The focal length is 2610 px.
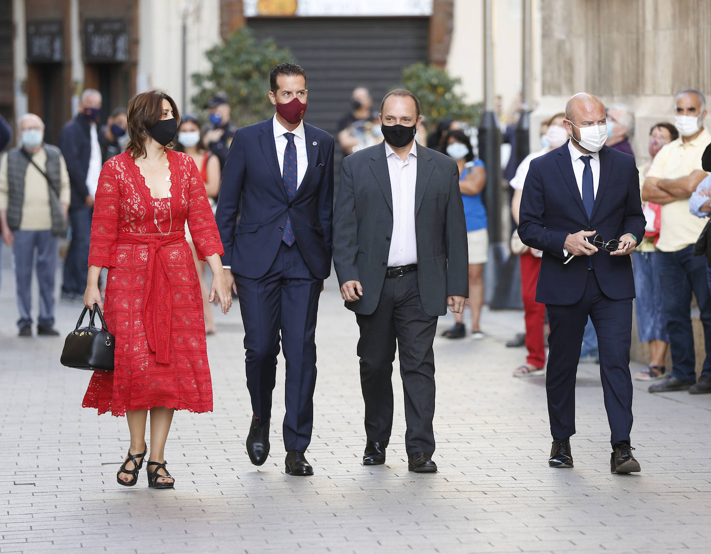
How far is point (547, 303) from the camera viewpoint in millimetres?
14000

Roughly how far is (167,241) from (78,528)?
1995mm

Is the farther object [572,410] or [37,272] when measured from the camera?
[37,272]

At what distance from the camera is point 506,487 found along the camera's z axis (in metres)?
13.0

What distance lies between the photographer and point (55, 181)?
25.8 m

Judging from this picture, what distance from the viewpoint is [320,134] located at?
1408 centimetres

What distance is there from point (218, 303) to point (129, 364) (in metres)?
0.82

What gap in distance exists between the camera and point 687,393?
18.5 metres

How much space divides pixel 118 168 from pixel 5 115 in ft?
152

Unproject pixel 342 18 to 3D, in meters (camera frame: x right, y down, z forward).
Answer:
(-0.25, -5.13, 51.66)

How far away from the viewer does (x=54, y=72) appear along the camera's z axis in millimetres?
57156

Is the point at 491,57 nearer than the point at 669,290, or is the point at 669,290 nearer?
the point at 669,290

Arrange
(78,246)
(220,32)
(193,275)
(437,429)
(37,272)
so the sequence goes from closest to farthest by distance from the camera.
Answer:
(193,275) < (437,429) < (37,272) < (78,246) < (220,32)

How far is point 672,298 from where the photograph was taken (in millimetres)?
18969

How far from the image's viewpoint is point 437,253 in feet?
45.4

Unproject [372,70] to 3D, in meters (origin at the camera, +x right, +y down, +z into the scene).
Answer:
(0.35, -4.13, 52.06)

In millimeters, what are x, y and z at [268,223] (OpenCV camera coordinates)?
(-460, -284, 13750)

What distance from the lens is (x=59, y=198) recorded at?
25750mm

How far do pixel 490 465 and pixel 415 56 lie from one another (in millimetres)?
38778

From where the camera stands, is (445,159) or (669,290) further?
(669,290)

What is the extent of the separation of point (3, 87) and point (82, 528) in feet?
155

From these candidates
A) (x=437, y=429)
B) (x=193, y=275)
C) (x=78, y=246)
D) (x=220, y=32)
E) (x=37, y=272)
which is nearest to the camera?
(x=193, y=275)

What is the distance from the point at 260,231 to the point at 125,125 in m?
18.1
